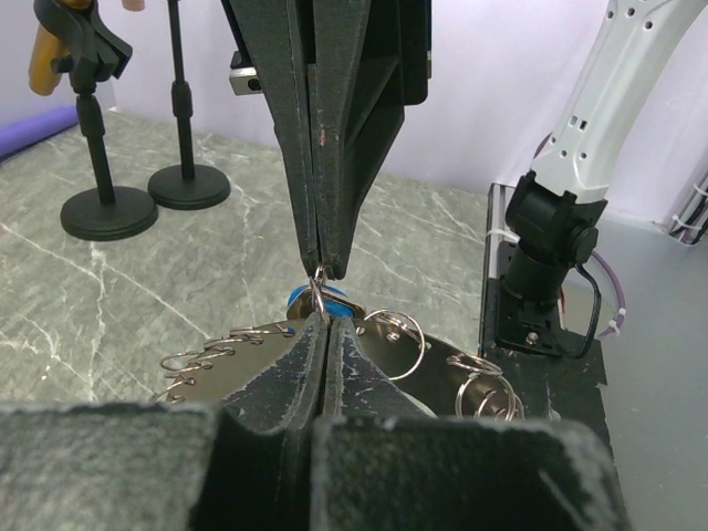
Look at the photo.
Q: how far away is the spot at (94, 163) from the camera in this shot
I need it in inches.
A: approximately 21.7 inches
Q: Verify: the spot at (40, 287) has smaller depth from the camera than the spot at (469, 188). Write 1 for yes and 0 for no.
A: 1
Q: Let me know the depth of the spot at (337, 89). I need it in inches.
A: approximately 5.1 inches
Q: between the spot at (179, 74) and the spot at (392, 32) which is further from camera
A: the spot at (179, 74)
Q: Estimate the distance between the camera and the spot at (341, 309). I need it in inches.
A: approximately 6.0 inches
